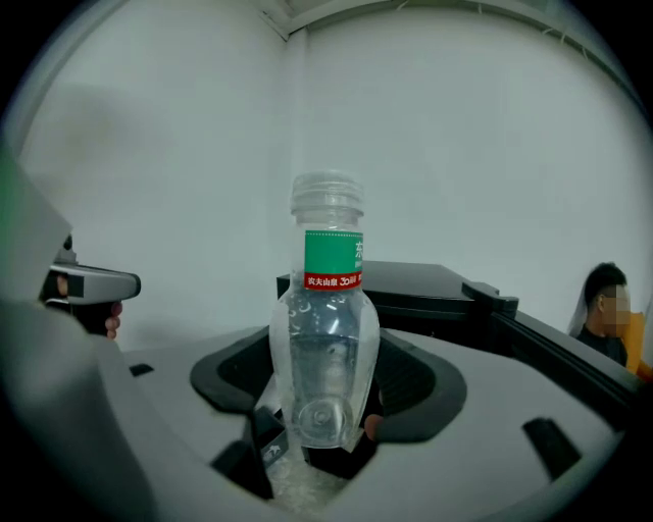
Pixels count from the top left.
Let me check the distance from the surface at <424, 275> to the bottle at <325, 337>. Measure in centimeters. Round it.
Best guess: 32 centimeters.

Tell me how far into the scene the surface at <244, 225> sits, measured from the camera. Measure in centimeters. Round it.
Looks like 58 centimeters.

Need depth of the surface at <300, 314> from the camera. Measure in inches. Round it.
3 inches, roughly.

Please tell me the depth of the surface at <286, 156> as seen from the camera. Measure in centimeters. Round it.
Its depth is about 61 centimeters.

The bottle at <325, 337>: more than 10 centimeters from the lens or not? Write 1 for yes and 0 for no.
0

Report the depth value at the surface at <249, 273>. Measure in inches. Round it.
Roughly 24 inches.

